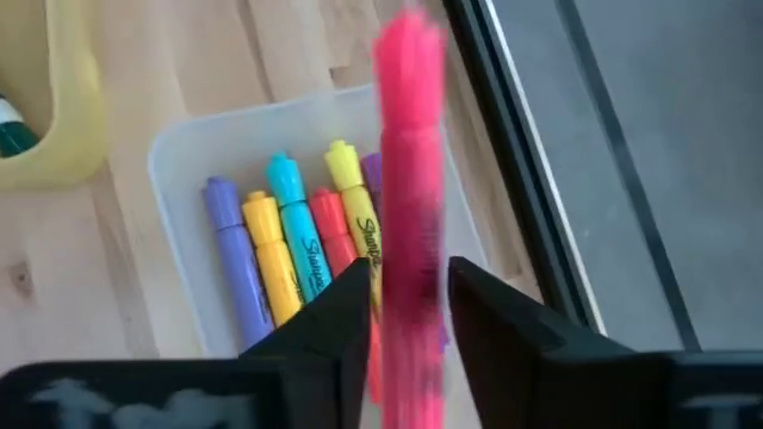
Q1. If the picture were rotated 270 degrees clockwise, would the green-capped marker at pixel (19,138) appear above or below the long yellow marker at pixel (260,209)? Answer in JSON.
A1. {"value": "below"}

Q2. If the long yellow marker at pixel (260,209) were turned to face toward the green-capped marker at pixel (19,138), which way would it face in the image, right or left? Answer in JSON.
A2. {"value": "left"}

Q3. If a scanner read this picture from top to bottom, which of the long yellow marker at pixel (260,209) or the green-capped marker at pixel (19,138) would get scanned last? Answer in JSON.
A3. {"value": "the long yellow marker"}

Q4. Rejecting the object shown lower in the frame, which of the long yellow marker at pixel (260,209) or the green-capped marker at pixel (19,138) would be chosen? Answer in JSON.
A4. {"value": "the green-capped marker"}

